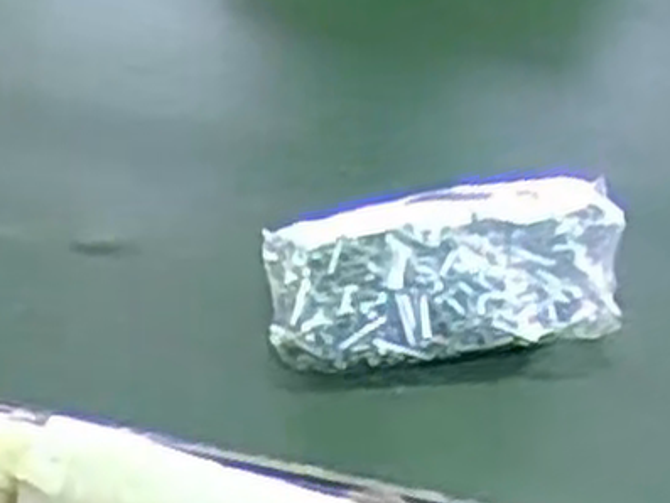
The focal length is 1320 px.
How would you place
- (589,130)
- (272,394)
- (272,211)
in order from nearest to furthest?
(272,394)
(272,211)
(589,130)

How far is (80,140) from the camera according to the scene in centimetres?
135.4

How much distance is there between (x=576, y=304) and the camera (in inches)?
39.80

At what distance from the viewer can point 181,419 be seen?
94.7 centimetres

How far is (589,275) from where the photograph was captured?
40.03 inches

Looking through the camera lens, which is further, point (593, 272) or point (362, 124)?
point (362, 124)

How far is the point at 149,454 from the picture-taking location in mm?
841

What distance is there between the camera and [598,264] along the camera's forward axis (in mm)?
1014

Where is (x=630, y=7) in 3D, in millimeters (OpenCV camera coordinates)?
(334, -276, 1493)

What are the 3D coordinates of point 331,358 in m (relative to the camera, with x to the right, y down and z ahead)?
(-0.002, 0.077, 0.951)

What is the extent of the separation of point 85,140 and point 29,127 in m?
0.057

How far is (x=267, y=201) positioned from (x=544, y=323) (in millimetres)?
382

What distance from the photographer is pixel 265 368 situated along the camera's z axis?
95.5cm

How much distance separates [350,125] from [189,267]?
33.5cm

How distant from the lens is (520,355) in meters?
0.972

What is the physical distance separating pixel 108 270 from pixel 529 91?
0.547m

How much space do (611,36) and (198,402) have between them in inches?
29.10

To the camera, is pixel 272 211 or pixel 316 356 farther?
pixel 272 211

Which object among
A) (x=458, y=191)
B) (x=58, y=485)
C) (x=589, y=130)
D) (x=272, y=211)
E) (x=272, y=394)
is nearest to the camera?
(x=58, y=485)

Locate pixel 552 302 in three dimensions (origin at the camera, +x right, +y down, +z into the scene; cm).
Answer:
(16.6, 3.9, 100.7)

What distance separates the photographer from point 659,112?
1.447m

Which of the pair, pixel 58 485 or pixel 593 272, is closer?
pixel 58 485

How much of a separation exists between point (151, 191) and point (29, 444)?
59.4 cm
